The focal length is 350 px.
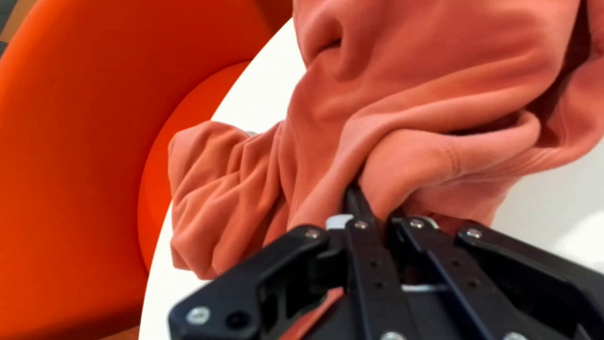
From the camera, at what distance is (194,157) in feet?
1.267

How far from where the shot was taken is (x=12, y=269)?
0.653 meters

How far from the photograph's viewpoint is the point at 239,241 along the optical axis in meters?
0.336

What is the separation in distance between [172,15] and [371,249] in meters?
0.828

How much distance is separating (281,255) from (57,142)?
2.865 feet

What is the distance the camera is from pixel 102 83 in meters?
0.813

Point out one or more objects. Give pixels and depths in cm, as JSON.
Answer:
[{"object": "orange chair", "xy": [94, 141], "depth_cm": 83.6}]

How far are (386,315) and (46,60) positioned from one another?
924 millimetres

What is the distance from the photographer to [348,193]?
6.37 inches

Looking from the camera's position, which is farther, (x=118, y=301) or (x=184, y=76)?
(x=184, y=76)

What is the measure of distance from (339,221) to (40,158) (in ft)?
2.803

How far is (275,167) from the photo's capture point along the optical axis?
0.333 m

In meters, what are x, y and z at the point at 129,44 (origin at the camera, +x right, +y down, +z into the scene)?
(-0.405, -0.293, 0.798)

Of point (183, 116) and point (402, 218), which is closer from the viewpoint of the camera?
point (402, 218)

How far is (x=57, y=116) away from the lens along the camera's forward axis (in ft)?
2.548

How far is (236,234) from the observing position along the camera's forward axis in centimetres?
33.6

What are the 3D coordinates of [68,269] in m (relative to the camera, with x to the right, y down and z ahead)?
(-0.489, 0.203, 0.716)

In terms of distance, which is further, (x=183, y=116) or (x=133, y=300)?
(x=183, y=116)
